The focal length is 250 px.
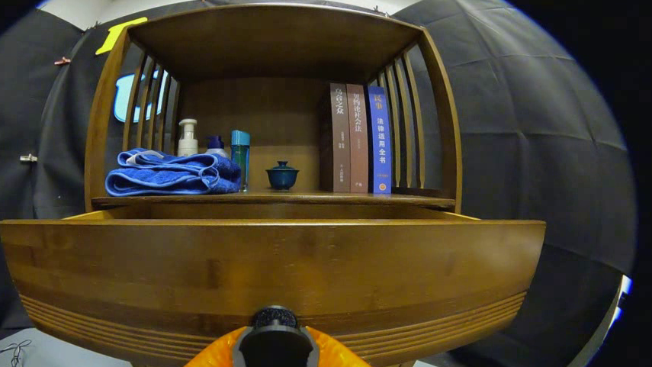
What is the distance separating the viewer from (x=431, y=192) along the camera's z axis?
0.40 m

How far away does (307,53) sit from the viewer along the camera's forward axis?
1.695 ft

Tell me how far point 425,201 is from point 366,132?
23.7cm

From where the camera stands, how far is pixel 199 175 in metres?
0.28

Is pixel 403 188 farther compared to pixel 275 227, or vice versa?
pixel 403 188

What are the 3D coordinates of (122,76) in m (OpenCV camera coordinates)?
(-0.862, -0.641, 0.761)

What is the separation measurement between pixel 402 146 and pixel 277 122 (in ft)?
1.06

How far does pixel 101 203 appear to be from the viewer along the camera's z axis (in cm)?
23.3

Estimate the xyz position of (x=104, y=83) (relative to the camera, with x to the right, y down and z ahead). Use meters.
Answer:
(-0.313, -0.205, 0.239)

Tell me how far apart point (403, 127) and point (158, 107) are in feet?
1.78

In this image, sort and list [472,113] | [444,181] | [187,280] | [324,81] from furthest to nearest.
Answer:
1. [472,113]
2. [324,81]
3. [444,181]
4. [187,280]

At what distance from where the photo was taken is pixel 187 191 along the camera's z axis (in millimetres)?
278

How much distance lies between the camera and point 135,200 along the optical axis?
24.8 cm

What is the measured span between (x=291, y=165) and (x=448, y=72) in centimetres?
89.0

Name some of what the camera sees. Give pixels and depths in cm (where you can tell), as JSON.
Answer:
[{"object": "folded blue towel", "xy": [164, 172], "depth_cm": 27.6}, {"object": "small lidded cup", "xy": [282, 175], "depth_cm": 51.9}, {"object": "drawer knob", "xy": [274, 319]}]

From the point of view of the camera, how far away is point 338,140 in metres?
0.50

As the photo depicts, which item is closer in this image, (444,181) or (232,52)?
(444,181)

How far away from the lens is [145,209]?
0.923 ft
